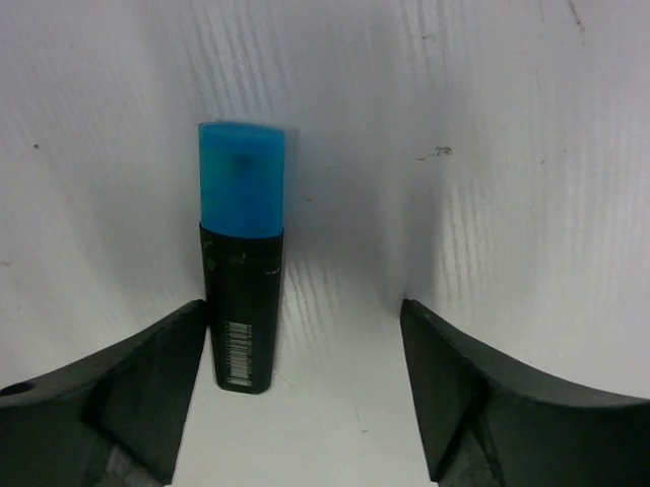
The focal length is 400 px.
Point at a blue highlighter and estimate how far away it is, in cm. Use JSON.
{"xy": [240, 154], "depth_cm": 11.6}
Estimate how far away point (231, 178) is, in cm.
11.9
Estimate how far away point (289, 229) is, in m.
0.140
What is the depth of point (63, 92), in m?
0.126
